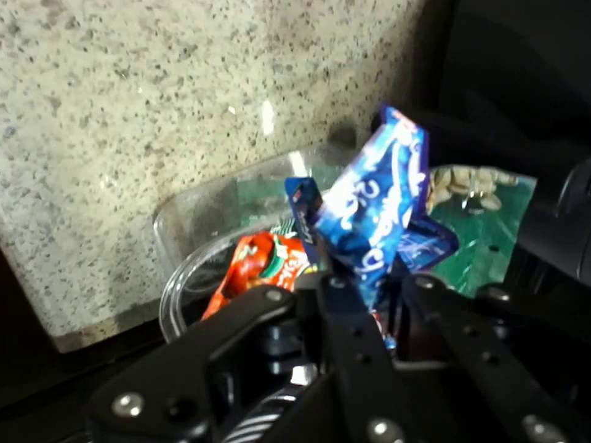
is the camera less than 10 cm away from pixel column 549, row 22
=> no
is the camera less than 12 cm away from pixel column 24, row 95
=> no
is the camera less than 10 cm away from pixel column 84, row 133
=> no
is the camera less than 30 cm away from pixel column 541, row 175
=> yes
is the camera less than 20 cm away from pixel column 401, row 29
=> no
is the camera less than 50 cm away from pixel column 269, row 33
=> yes
